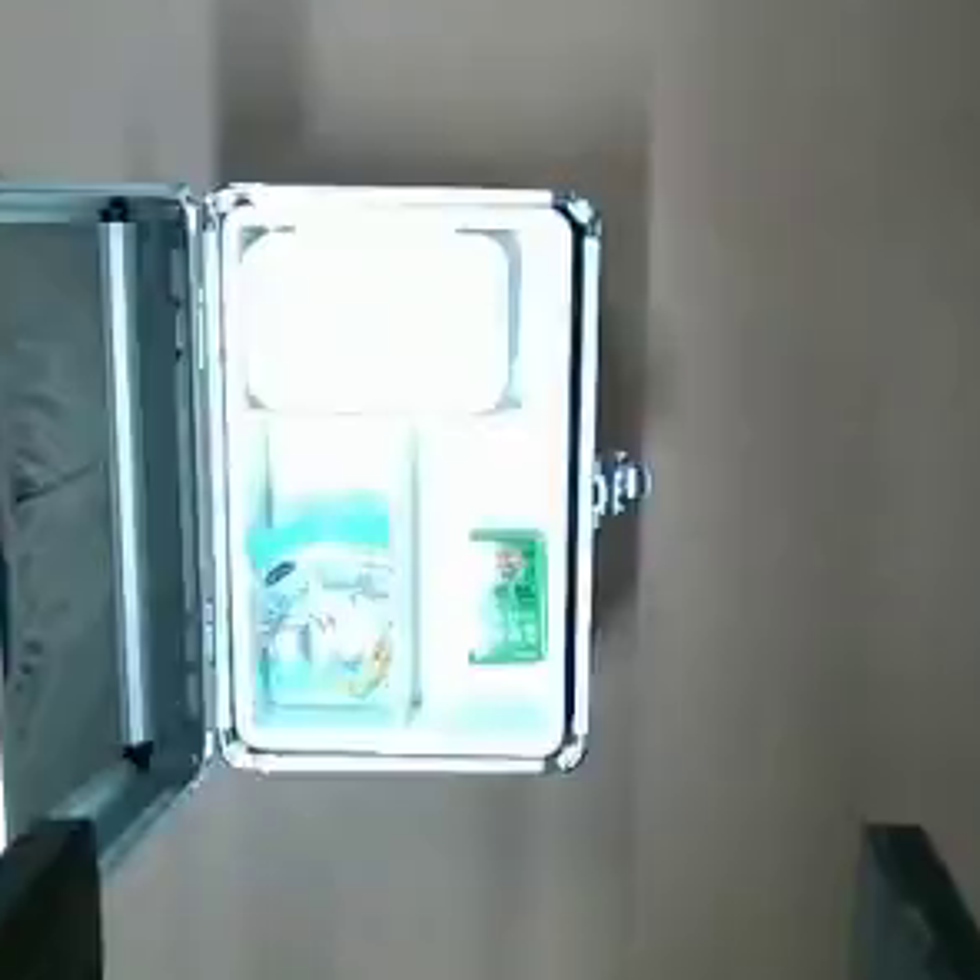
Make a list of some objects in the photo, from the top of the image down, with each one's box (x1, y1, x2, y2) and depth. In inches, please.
clear plastic packet: [249, 498, 405, 708]; 22.6 in
small green packet: [468, 528, 548, 664]; 22.5 in

